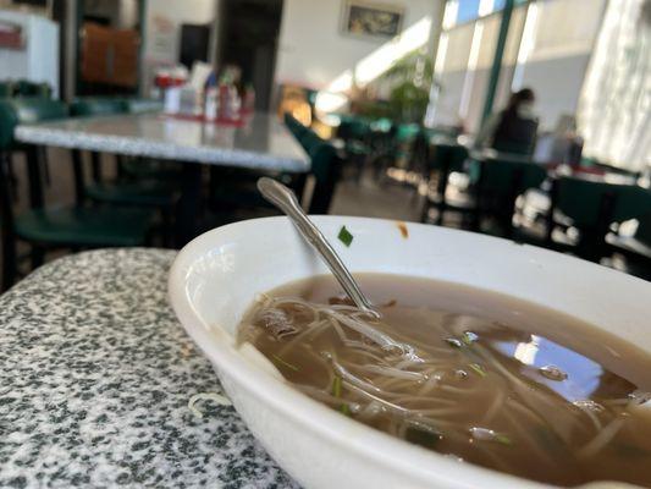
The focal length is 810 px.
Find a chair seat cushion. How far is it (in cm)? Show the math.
Position in the image: (84, 226)
Edge pixels: (16, 225), (150, 226)
Size in the image = sqrt((150 - 16)^2 + (226 - 225)^2) = 134 px
Actual size: about 37.6 cm
Distance from the camera = focal length * actual size / size in the image = 810 * 37.6 / 134 = 227.3 cm
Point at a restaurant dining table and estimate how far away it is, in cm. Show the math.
Position in the image: (178, 147)
Edge pixels: (15, 132), (308, 159)
Size in the image = sqrt((308 - 15)^2 + (159 - 132)^2) = 294 px
Actual size: about 81.3 cm
Distance from the camera = focal length * actual size / size in the image = 810 * 81.3 / 294 = 224.0 cm
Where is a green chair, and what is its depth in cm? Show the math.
Position in the image: (123, 182)
Edge pixels: (78, 99), (167, 236)
Size in the image = sqrt((167 - 78)^2 + (236 - 99)^2) = 163 px
Actual size: about 57.6 cm
Distance from the camera = focal length * actual size / size in the image = 810 * 57.6 / 163 = 286.2 cm
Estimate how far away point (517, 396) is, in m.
1.086
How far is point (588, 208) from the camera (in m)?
3.013
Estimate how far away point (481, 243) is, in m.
1.269
